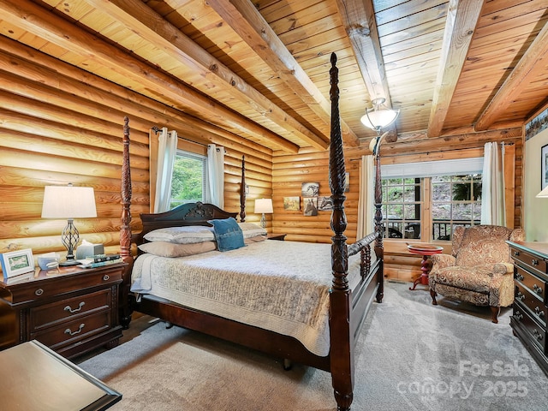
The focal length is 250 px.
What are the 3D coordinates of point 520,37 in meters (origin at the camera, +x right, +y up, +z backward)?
(1.98, 1.36, -2.05)

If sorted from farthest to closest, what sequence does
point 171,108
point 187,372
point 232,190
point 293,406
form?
point 232,190
point 171,108
point 187,372
point 293,406

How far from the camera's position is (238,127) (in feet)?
13.2

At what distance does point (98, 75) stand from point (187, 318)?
2.61m

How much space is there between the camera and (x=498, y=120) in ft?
12.7

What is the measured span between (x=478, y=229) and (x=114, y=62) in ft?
15.8

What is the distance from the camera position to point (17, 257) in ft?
6.19

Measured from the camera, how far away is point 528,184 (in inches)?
144

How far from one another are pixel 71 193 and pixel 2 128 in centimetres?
76

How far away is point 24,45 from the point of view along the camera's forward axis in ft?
7.02

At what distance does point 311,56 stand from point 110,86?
7.07 ft

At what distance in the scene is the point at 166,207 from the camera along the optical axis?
3.34 m

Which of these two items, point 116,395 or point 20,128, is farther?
point 20,128

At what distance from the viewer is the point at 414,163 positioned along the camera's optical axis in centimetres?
462

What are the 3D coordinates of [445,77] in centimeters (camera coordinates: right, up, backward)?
(162, 121, -241)

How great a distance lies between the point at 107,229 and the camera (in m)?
2.82

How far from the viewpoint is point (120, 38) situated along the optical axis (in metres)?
2.10

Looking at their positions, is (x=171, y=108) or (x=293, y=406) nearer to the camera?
(x=293, y=406)

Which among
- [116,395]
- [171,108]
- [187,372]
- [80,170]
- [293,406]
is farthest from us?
[171,108]

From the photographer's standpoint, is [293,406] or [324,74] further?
[324,74]

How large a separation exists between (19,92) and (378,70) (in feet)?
10.3

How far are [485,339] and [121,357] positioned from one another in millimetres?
3409

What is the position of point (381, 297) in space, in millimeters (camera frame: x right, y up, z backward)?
(1460, -1251, -3457)
